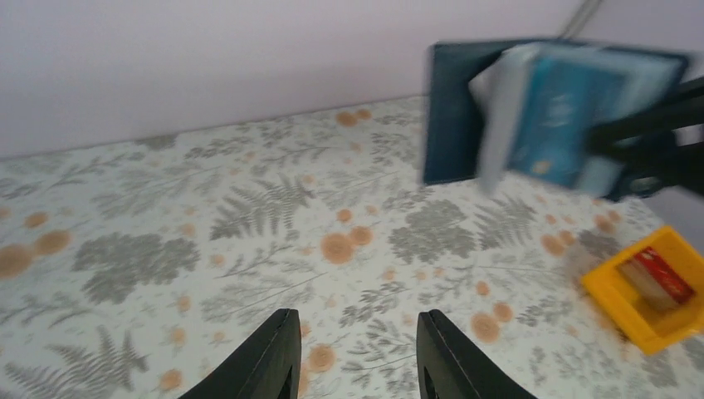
Q: Depth ordering question: point (32, 325) in front of point (408, 158) relative to the camera? Write 1 for yes and 0 for no.
A: 1
Q: Depth ordering question: point (118, 159) in front of point (598, 206) relative to the camera? Write 1 for yes and 0 for no.
A: 1
Q: Depth ordering question: point (539, 268) in front of point (257, 254) relative to the camera? Write 1 for yes and 0 for no.
A: 0
Q: Work out how far point (227, 204) is from the camera's viewpoint.
A: 48.7 cm.
Q: What's the 3D distance point (257, 254) to point (32, 325)?
A: 22.8 cm.
